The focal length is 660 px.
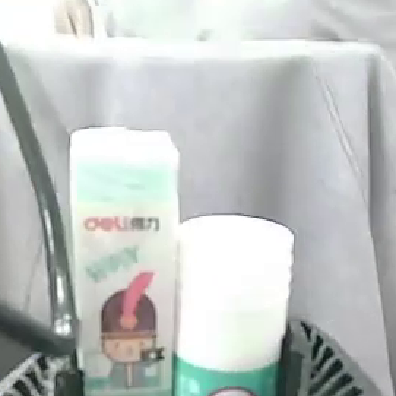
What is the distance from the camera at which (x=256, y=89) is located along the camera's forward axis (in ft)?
1.82

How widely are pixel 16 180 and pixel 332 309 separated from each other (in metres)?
0.32

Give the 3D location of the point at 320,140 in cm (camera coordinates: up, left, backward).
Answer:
(4.8, -10.3, -55.8)

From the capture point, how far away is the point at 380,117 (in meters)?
0.57

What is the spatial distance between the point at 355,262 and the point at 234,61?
20.1cm

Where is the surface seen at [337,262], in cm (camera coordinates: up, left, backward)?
(-5.6, -12.2, -57.6)

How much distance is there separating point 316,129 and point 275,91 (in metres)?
0.05

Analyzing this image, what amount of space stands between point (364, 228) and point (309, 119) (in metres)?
0.11

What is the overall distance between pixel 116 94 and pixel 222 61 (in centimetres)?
10.1

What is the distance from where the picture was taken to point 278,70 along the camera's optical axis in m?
0.55

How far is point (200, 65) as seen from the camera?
56.0cm

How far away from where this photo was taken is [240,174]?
0.58 metres

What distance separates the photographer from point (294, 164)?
0.57 metres

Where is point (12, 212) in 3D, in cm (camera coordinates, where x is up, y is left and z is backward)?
(-1.4, 17.9, -64.4)

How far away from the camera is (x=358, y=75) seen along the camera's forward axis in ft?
1.81

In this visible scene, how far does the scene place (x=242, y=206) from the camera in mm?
590

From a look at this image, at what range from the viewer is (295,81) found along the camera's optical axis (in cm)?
54.9
